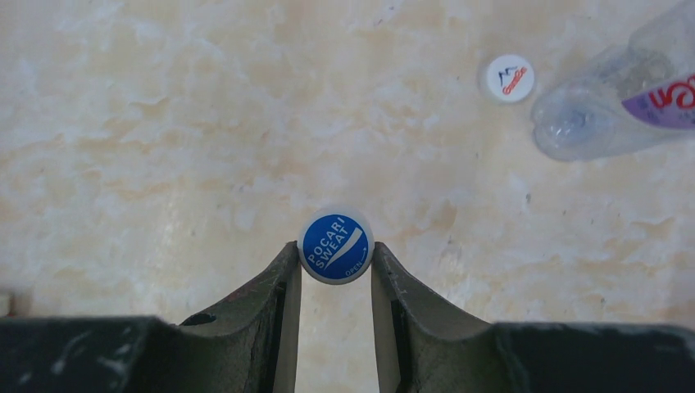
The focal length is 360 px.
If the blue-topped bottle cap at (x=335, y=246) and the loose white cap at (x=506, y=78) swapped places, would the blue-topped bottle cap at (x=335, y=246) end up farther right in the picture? yes
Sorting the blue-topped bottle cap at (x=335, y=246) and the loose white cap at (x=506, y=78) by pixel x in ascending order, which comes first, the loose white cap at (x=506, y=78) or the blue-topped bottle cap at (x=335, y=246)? the blue-topped bottle cap
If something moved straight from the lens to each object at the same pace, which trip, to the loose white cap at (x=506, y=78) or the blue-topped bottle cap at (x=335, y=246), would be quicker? the blue-topped bottle cap
